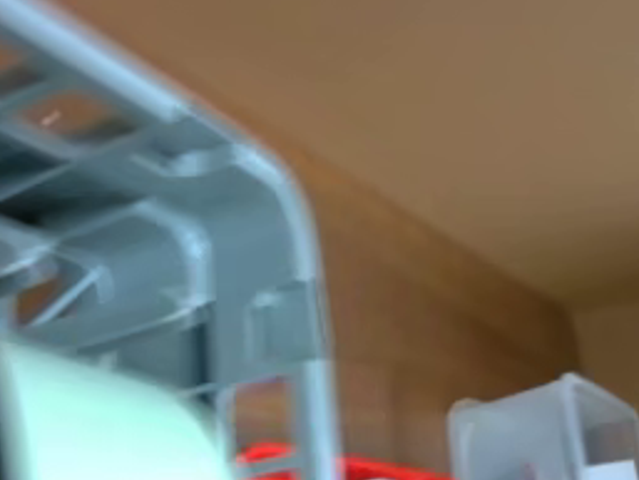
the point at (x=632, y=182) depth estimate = 67.1 centimetres
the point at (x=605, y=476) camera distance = 80.7 centimetres
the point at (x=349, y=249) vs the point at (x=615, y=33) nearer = the point at (x=615, y=33)
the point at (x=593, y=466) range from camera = 81.4 centimetres
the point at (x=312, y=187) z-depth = 53.9 centimetres
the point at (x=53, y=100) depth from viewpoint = 24.6 centimetres
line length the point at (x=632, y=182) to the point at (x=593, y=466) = 32.7 centimetres
